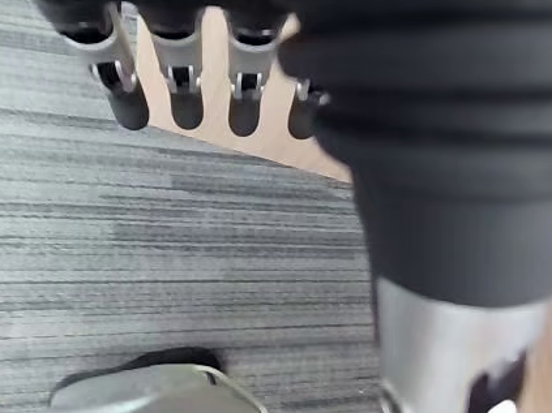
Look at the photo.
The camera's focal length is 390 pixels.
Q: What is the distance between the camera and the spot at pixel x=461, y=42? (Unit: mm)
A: about 39 mm
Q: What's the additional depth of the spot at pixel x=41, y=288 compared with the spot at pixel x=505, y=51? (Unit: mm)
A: about 415 mm
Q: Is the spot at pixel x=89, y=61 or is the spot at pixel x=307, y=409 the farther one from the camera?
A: the spot at pixel x=307, y=409
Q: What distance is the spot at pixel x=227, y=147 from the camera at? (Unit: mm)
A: about 532 mm
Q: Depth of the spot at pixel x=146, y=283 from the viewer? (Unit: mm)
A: about 495 mm
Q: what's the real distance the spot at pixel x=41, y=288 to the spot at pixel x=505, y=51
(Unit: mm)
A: about 527 mm
